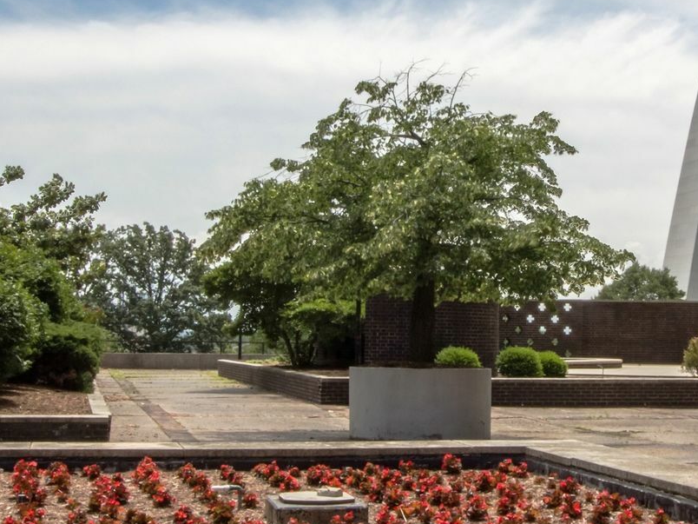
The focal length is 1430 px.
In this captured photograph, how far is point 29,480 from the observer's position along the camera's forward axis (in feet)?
28.4

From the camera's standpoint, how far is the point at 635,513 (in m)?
6.95

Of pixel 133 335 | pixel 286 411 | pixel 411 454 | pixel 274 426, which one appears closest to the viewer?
pixel 411 454

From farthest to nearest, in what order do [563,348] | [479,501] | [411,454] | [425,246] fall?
[563,348]
[425,246]
[411,454]
[479,501]

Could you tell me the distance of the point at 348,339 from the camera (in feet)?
98.7

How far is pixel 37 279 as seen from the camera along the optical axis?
64.3 feet

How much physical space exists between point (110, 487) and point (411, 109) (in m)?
8.74

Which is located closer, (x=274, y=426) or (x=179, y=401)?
(x=274, y=426)

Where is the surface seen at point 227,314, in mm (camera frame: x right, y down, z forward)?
(-6279, 2708, 76509)

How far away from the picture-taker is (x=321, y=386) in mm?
23514

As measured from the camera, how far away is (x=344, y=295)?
16.2m

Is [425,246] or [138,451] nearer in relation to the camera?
[138,451]

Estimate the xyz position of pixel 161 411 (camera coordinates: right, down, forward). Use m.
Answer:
(-2.69, 2.18, 21.53)

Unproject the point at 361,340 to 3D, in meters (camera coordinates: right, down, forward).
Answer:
(0.27, 1.56, 28.82)

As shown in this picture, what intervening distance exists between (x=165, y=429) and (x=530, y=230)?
523cm

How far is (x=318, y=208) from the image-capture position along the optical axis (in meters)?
16.1

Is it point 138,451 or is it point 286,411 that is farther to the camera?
point 286,411

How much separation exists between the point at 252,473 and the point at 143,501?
5.37 feet

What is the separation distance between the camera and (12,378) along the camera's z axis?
17995 millimetres

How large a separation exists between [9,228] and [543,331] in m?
12.8

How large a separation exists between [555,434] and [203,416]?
5.60m

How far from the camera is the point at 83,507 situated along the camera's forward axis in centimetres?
795

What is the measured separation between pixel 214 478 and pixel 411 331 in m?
6.56
